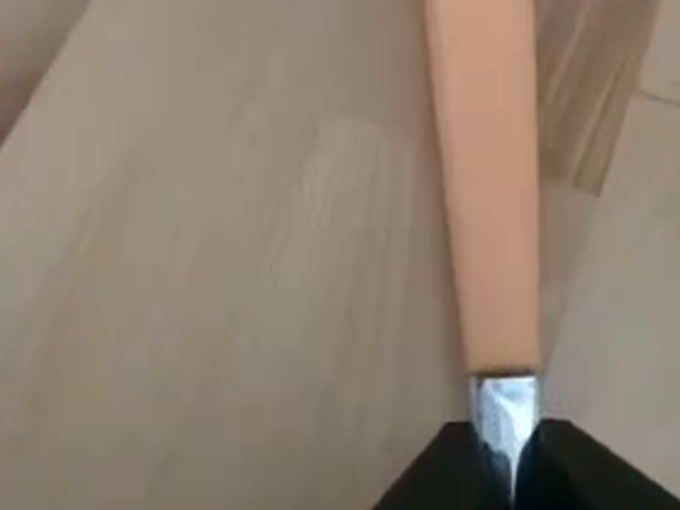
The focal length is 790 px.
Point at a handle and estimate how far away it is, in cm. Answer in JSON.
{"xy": [498, 32], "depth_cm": 11.1}
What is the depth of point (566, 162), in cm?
11.3
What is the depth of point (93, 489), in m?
0.097
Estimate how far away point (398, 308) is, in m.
0.104
